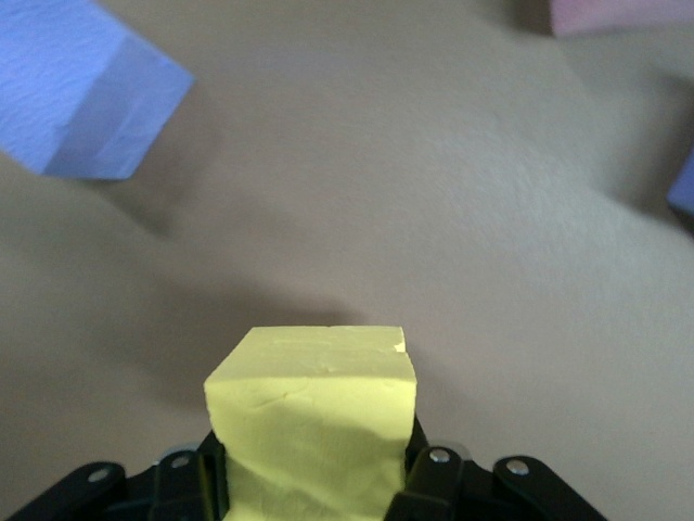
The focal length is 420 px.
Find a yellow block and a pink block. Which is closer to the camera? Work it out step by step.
Yellow block: pixel (311, 404), depth ~ 12.0 cm
Pink block: pixel (575, 16), depth ~ 18.9 cm
Depths: 12.0 < 18.9
Answer: yellow block
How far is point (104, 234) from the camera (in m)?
0.21
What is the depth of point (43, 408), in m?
0.22
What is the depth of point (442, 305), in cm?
20.9
